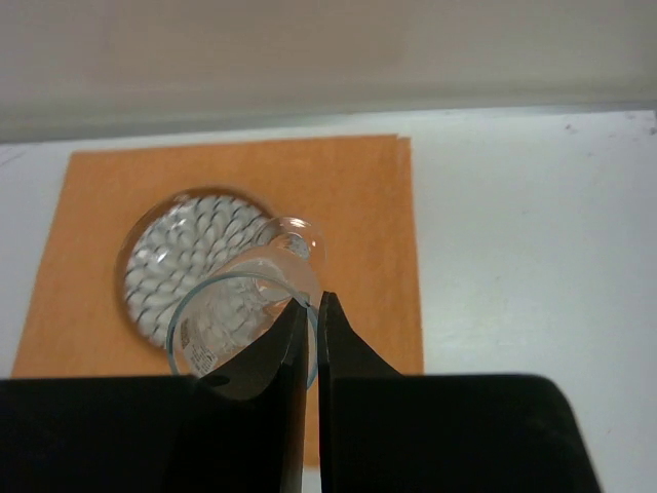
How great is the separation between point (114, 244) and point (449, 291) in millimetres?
410

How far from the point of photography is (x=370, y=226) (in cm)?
48.0

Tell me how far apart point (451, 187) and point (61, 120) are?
0.54 meters

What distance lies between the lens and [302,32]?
41.5cm

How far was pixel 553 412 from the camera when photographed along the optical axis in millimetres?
32

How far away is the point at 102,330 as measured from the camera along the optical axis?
1.540 feet

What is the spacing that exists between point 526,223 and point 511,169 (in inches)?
2.88

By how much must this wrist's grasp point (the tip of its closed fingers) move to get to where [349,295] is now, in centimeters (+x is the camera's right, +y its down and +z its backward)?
(2.7, 3.2, -30.9)

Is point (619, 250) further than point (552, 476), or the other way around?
point (619, 250)

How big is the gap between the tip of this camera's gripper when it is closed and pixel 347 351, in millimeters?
60

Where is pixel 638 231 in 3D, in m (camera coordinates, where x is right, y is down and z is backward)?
(0.360, -0.021, -0.469)

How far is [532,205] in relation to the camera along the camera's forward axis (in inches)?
19.26

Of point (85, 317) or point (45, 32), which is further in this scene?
point (85, 317)

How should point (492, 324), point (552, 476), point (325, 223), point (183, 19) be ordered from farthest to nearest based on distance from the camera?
1. point (325, 223)
2. point (492, 324)
3. point (183, 19)
4. point (552, 476)

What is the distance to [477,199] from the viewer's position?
497 millimetres

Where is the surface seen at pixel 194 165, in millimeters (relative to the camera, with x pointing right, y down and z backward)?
(-176, -108, -525)

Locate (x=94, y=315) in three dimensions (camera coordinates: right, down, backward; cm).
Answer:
(-27.8, 7.8, -47.5)

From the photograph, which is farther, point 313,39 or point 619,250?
point 619,250

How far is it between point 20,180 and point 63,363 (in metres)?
0.28

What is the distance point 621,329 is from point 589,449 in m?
0.13

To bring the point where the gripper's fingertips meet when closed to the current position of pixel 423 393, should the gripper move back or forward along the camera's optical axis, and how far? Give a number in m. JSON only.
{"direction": "back", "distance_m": 0.117}

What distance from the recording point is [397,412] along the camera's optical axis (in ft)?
0.10

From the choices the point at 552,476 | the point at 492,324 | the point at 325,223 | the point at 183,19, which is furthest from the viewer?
the point at 325,223

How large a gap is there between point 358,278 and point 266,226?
0.12 meters

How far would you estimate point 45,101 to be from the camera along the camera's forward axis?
523 millimetres

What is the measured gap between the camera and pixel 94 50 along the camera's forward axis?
0.44 metres

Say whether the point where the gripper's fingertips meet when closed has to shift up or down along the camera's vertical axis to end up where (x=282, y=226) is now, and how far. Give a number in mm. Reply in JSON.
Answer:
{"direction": "up", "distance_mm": 46}
